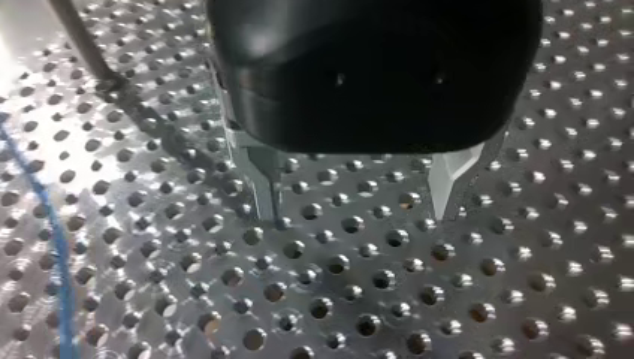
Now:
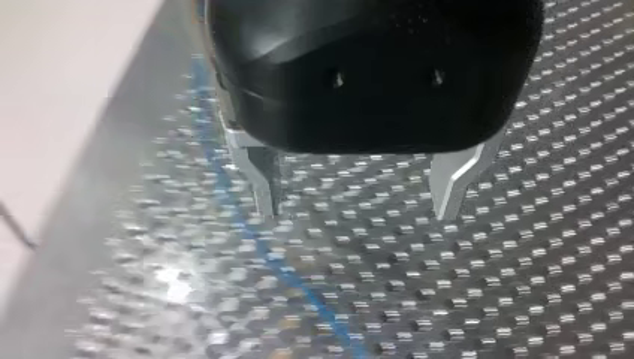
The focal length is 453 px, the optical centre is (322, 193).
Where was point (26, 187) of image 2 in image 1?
out of view
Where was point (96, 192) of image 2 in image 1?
out of view
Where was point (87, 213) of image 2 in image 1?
out of view
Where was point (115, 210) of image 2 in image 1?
out of view
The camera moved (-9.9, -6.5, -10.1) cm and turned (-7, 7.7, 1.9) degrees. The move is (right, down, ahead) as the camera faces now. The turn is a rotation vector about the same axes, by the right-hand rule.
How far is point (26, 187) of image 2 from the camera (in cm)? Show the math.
In image 1: out of view, so can't triangulate
Depth by eye ≈ 31.5 cm
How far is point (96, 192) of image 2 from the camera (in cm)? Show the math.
In image 1: out of view, so can't triangulate
Depth by eye ≈ 31.5 cm
